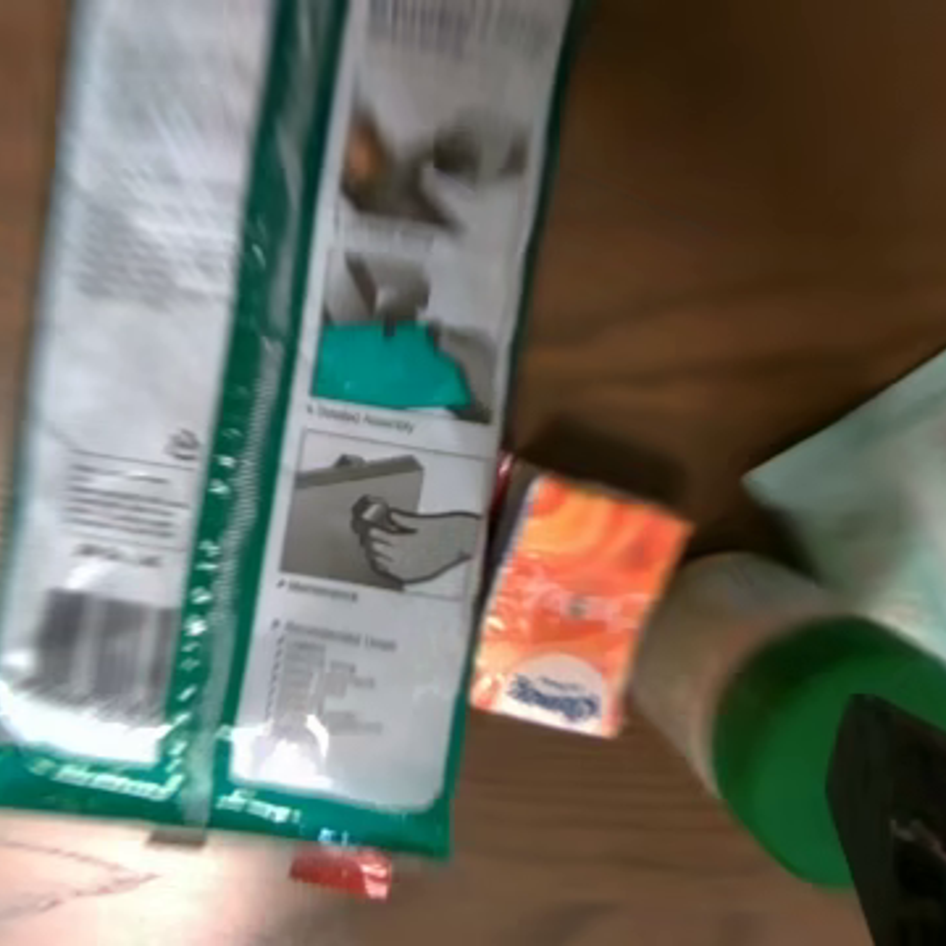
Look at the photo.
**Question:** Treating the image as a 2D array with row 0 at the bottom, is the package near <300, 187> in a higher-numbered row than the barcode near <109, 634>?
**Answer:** Yes

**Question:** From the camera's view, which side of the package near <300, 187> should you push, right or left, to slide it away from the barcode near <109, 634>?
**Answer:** Left

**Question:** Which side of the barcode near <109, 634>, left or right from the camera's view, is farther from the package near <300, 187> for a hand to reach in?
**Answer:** Left

